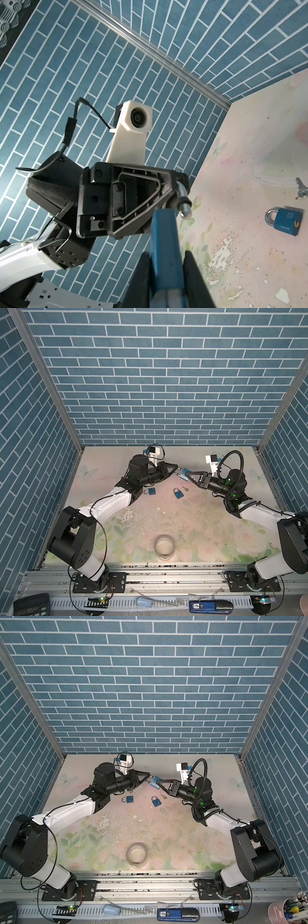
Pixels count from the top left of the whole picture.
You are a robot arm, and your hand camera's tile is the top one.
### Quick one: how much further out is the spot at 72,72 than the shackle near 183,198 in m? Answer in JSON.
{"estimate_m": 0.595}

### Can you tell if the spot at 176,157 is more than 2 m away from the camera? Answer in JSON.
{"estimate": false}

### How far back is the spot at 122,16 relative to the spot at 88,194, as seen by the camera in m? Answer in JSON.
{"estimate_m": 0.515}

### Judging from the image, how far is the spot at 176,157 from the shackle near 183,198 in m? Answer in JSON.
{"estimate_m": 0.667}

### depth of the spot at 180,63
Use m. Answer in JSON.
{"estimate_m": 0.733}

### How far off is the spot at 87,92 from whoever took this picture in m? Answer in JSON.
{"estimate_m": 0.712}

